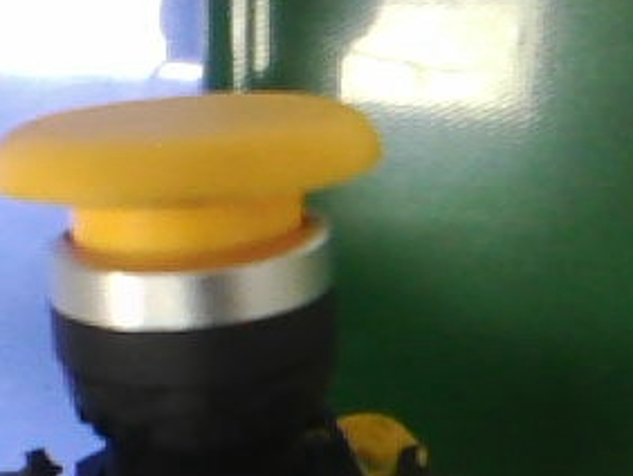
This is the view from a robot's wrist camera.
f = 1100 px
| camera depth of the spot at pixel (104, 313) | 4.2 inches |
| range to the spot at pixel (117, 387) | 4.2 inches |
| the spot at pixel (104, 313) distance from the spot at pixel (382, 434) | 2.1 inches |
| far object the spot at pixel (382, 434) vs the spot at pixel (310, 301) | The spot at pixel (382, 434) |
| depth at the spot at pixel (474, 474) | 7.5 inches |
| farther object (the spot at pixel (409, 216) | the spot at pixel (328, 463)) | The spot at pixel (409, 216) |
